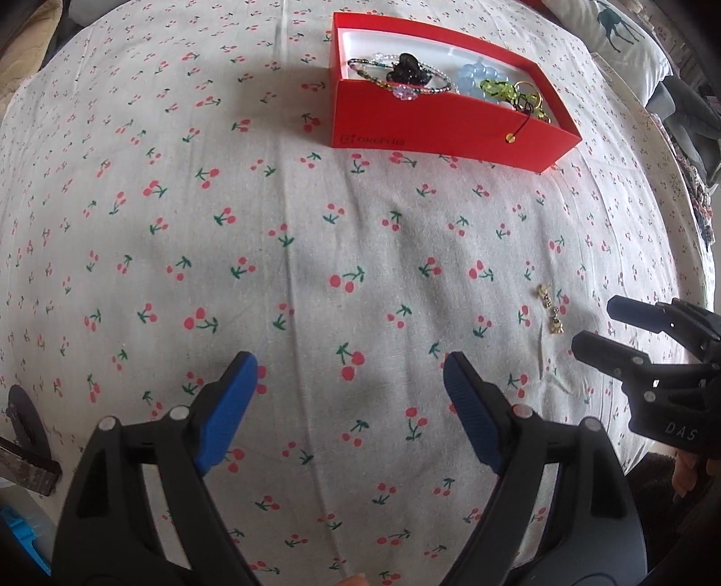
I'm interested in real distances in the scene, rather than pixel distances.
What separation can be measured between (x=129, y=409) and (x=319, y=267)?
0.14m

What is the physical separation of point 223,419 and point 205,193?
0.12m

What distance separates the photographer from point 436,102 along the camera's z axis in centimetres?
12.0

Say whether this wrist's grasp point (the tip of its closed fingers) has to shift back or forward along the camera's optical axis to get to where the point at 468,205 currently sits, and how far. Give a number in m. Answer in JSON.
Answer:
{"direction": "forward", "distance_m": 0.027}

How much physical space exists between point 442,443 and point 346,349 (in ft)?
0.23

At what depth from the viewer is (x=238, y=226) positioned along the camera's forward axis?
0.13 meters

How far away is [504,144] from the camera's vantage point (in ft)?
0.49

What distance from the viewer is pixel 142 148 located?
13.5cm

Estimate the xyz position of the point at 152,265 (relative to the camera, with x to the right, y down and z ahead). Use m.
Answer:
(-0.105, -0.010, 0.122)

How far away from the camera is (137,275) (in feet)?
0.39

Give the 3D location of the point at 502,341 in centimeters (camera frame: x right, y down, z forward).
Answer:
(8.9, 3.3, 14.0)

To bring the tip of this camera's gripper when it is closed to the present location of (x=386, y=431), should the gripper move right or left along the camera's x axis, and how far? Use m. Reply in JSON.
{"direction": "right", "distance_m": 0.019}

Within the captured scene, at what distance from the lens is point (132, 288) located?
4.66 inches

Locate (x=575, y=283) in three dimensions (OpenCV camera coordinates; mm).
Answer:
(169, 0, 156)

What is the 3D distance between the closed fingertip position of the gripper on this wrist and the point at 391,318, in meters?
0.03

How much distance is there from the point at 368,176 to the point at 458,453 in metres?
0.16

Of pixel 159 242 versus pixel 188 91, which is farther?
pixel 188 91

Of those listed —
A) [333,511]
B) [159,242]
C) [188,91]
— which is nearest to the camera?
[333,511]

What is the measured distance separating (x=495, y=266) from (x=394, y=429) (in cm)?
11.0

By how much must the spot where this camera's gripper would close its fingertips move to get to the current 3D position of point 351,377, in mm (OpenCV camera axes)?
(2, 9, -5)

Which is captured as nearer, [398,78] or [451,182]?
[398,78]

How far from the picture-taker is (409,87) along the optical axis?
0.11m

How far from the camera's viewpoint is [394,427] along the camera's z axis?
0.12 m

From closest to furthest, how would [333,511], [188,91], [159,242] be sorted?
[333,511] < [159,242] < [188,91]

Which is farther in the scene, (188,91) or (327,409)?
(188,91)

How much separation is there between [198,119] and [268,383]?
0.567 feet

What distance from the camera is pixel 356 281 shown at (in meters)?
0.14
